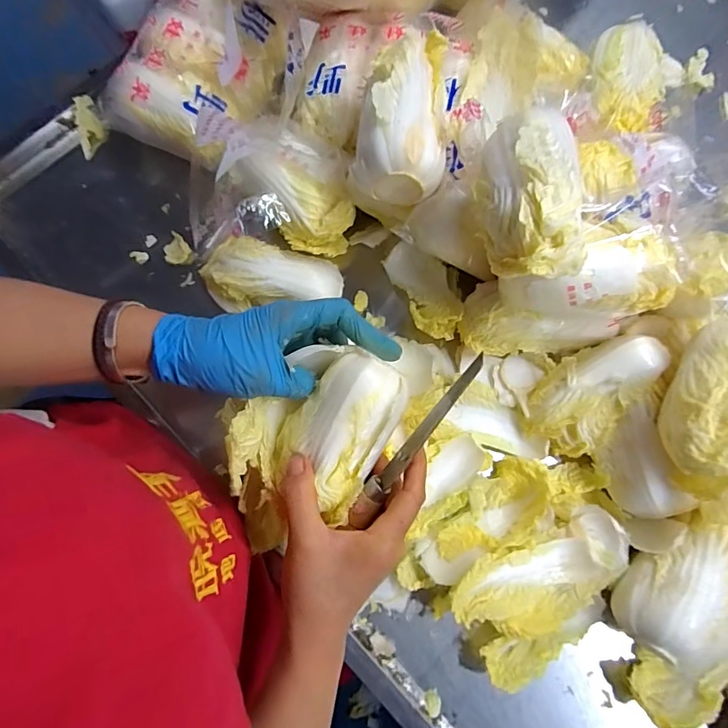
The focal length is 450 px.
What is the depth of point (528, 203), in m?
0.275
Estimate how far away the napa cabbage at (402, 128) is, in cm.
38.4
